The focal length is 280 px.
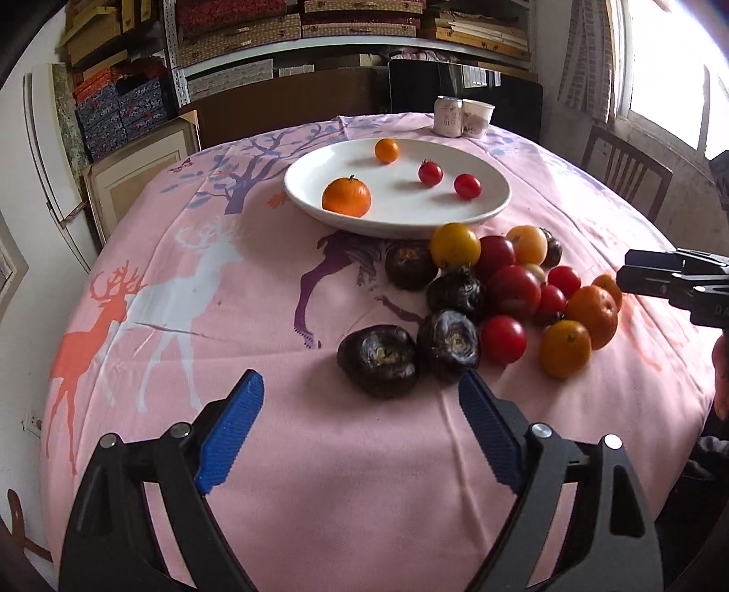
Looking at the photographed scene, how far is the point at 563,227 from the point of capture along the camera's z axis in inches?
10.48

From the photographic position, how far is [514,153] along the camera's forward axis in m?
0.437

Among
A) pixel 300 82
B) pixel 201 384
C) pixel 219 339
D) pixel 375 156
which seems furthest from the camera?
pixel 300 82

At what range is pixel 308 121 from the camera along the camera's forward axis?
3.429ft

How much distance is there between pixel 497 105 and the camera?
3.538ft

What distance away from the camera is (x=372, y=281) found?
0.216 metres

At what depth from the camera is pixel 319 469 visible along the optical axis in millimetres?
123

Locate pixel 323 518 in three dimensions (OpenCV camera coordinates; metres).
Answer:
(-0.018, 0.106, 0.104)

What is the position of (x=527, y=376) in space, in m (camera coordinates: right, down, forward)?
(0.106, 0.049, 0.151)

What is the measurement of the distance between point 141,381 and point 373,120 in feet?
2.283

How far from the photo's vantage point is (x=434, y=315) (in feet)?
0.517

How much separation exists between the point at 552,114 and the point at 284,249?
5.916ft

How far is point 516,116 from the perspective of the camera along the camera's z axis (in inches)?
44.32

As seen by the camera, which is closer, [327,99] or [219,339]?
[219,339]

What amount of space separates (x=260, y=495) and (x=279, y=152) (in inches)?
20.93

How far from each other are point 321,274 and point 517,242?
0.164 metres

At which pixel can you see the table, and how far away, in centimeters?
[283,450], 13.0 centimeters

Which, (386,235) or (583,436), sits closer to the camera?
(583,436)
